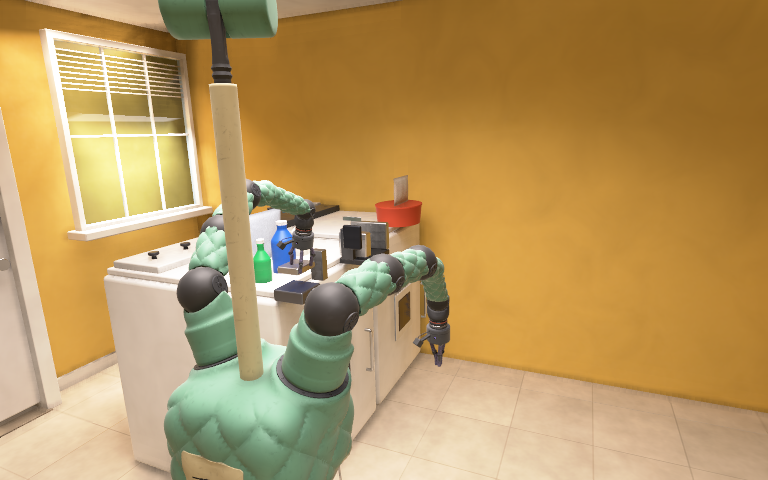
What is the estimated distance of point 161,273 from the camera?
84.57 inches

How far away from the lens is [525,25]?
9.297 ft

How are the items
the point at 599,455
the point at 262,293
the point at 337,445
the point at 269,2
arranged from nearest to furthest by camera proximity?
the point at 269,2
the point at 337,445
the point at 262,293
the point at 599,455

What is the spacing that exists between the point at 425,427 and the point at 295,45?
2.860m

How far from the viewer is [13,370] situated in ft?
9.315

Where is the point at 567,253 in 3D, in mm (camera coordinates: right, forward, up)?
(1214, 3030, -89)

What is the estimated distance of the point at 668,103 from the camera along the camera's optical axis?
262.8 cm

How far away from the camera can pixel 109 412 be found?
295.4 cm

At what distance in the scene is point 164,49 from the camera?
12.600 ft

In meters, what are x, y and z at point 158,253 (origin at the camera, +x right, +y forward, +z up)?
(-1.118, 2.270, -0.067)

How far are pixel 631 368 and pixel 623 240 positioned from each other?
2.852 feet

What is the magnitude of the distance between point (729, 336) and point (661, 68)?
5.396 feet

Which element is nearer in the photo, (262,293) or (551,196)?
(262,293)

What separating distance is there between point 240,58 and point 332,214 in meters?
1.509

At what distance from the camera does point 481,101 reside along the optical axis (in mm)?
3037

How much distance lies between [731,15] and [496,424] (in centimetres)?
259.3

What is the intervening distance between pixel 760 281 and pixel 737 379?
63.2 centimetres

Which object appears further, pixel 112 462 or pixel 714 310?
pixel 714 310

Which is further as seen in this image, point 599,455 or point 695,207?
point 695,207

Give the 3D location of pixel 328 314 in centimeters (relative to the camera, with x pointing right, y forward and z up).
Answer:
(-11.2, 92.1, -15.0)

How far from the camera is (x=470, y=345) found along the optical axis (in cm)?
345.6

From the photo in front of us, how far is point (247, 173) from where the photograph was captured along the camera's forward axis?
3.938 metres

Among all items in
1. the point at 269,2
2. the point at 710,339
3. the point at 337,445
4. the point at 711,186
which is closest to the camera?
the point at 269,2
